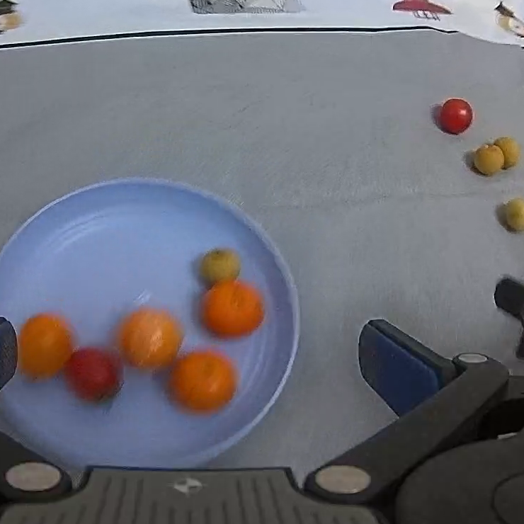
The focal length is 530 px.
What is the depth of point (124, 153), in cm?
41.2
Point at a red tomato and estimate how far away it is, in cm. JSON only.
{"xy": [90, 370], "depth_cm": 28.4}
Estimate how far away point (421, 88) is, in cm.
46.5
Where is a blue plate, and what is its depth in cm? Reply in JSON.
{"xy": [110, 248], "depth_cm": 35.2}
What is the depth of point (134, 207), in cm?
36.5
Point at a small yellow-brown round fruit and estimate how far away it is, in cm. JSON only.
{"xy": [220, 265], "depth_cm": 33.0}
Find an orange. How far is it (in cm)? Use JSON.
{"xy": [204, 379], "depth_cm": 28.2}
